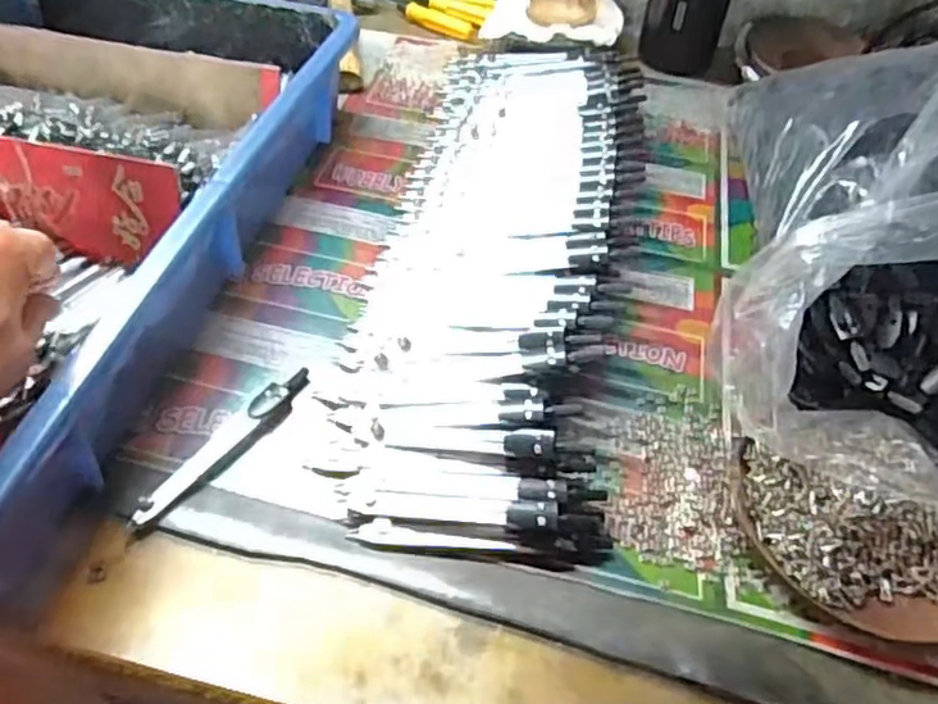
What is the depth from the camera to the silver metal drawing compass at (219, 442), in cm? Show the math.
Edges: (129, 528), (309, 372)
True size parallel to the image plane ≈ 11.6 cm
Size in pixels = √((309 - 129)² + (528 - 372)²) = 238 px
Focal length ≈ 780 px
Depth = focal length · true size / size in pixels = 780 · 11.6 / 238 = 38.0 cm
